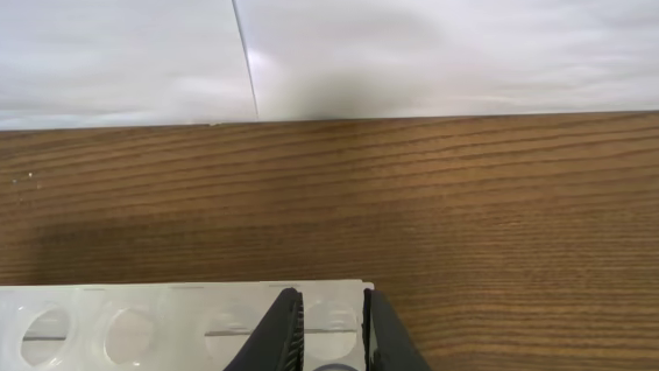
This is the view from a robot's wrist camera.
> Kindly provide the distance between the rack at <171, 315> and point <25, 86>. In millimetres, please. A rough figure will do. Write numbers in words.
two hundred fifteen millimetres
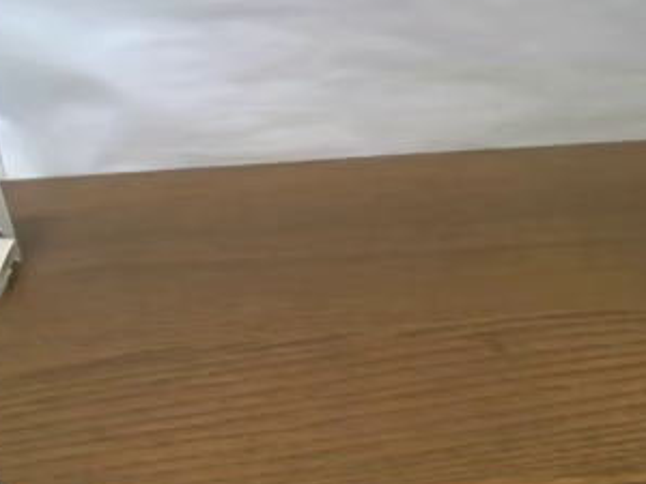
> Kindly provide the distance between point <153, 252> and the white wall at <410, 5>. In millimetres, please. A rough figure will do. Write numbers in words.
two hundred eighty-five millimetres
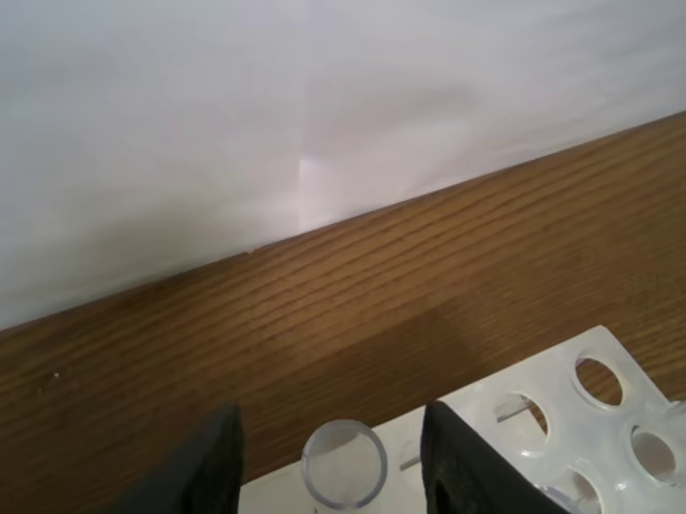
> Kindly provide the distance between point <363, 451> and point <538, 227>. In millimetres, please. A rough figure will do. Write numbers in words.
two hundred twenty-seven millimetres
